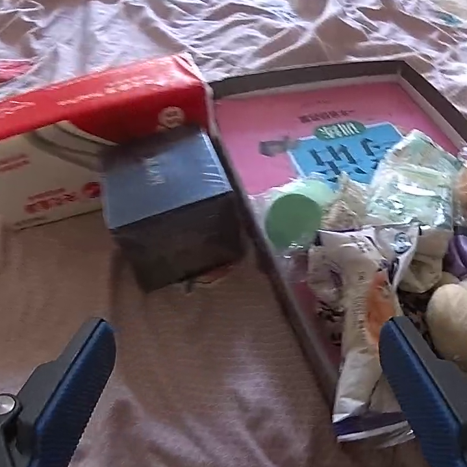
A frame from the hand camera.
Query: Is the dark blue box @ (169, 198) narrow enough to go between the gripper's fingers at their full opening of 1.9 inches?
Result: No.
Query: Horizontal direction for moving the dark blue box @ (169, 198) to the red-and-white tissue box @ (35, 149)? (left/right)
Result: Left.
